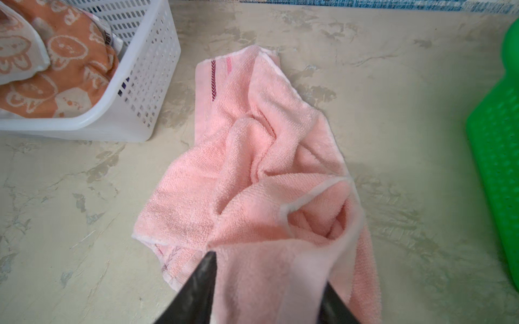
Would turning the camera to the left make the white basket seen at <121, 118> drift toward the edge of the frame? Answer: no
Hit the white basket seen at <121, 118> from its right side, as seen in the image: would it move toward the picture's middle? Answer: no
